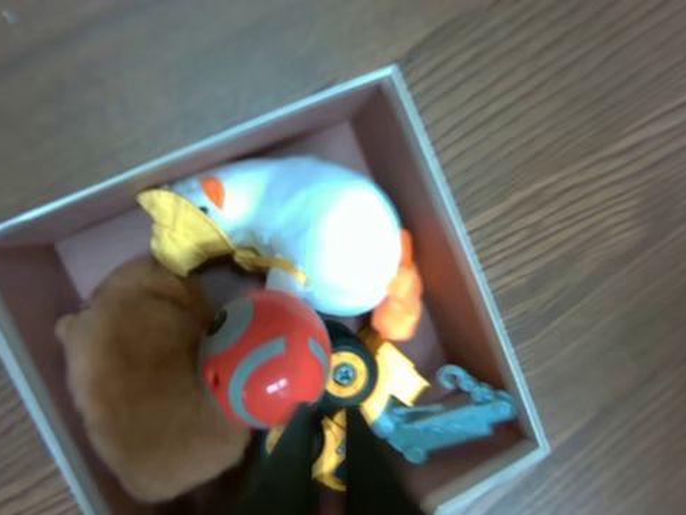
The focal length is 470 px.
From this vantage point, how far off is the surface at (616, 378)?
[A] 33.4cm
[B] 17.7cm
A

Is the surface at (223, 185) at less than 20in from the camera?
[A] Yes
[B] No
A

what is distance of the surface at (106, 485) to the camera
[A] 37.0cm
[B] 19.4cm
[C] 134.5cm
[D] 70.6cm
B

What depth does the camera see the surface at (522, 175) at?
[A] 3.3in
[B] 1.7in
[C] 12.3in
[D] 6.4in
C

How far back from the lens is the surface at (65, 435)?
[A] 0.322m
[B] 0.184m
B

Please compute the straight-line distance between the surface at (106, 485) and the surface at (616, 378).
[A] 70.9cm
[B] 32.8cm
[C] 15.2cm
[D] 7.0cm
B

